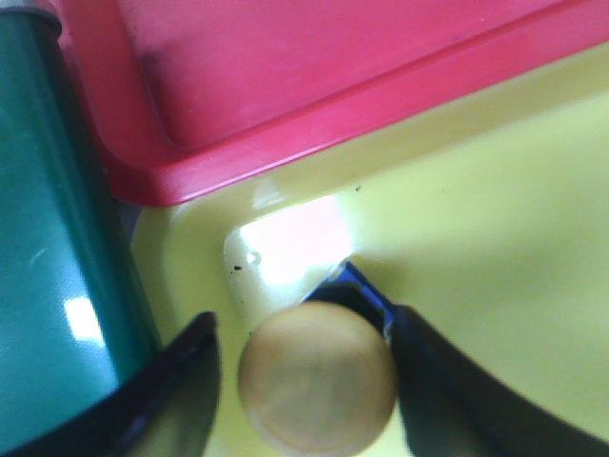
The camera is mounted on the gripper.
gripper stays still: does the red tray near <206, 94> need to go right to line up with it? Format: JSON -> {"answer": true}
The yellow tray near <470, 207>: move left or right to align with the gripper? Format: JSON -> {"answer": "left"}
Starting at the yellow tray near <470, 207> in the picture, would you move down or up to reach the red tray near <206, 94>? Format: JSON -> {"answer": "up"}
